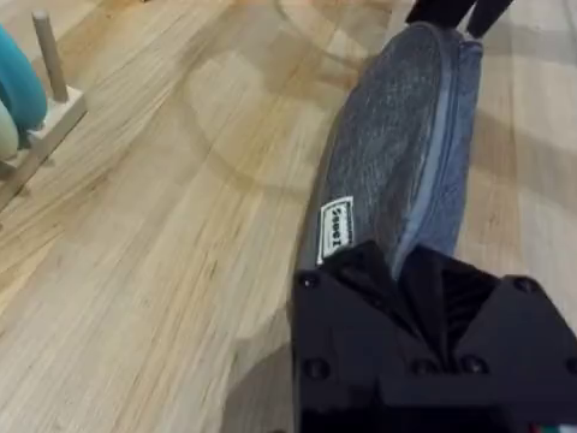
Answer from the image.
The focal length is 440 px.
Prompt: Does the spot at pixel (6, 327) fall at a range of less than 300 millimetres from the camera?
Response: Yes

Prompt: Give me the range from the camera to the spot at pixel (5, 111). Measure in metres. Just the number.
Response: 0.186

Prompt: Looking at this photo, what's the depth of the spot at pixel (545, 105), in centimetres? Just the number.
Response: 43.2

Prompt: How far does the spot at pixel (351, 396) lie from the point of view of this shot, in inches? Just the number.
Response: 4.1

